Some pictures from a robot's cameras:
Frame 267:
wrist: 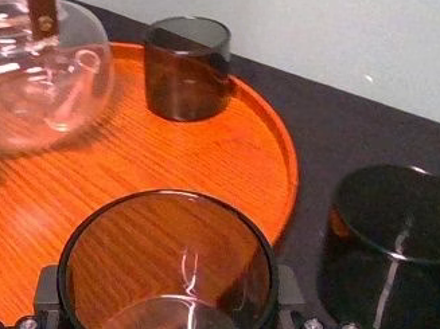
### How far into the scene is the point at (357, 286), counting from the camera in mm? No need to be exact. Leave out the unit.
266

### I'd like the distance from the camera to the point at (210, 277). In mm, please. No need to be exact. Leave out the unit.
205

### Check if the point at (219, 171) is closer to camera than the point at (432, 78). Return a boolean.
true

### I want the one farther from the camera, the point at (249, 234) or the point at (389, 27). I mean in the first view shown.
point at (389, 27)

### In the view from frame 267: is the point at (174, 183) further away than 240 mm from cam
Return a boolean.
true

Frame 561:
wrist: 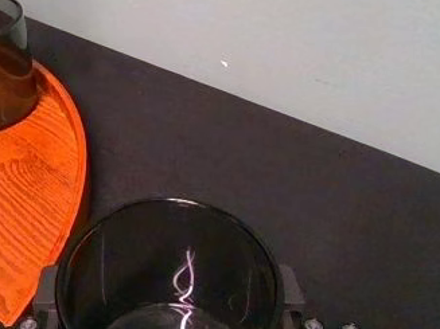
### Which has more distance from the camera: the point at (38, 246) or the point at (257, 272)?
point at (38, 246)

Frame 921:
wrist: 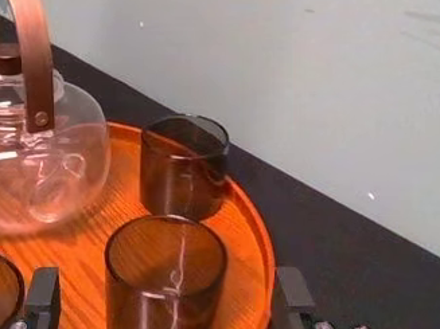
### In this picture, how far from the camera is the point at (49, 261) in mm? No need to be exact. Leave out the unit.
368

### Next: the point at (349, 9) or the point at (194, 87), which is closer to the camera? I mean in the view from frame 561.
point at (349, 9)

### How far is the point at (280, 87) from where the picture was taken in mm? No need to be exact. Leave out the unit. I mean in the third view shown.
509

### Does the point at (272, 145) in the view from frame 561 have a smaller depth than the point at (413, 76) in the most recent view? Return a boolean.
true

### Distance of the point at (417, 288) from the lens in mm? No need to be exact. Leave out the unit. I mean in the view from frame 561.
254

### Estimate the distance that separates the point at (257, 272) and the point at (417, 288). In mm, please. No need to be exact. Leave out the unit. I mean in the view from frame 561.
103

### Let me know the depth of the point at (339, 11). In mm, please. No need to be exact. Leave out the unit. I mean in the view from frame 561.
307

